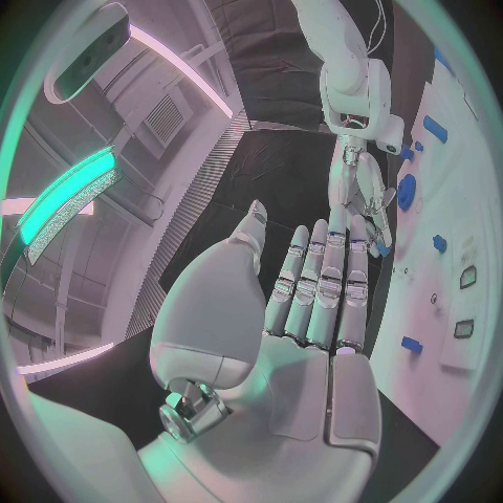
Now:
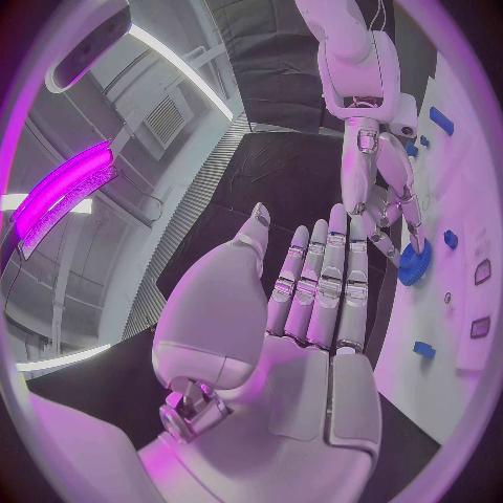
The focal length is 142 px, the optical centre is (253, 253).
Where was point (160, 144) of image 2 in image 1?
[160, 142]
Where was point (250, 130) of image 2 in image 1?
[250, 128]
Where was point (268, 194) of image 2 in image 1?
[268, 192]
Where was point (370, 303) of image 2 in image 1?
[369, 302]
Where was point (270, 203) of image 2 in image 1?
[270, 202]
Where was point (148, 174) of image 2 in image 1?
[148, 173]
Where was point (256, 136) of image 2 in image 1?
[256, 134]
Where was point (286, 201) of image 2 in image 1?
[286, 200]
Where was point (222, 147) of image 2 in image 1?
[222, 145]
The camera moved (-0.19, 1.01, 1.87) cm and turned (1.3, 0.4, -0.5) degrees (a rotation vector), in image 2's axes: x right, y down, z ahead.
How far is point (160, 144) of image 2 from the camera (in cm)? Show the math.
Match in image 1: (160, 142)
Lens distortion: too large to triangulate
Depth ≈ 148.9 cm
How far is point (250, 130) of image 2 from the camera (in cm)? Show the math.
Match in image 1: (250, 128)
Lens distortion: too large to triangulate
Depth ≈ 134.0 cm
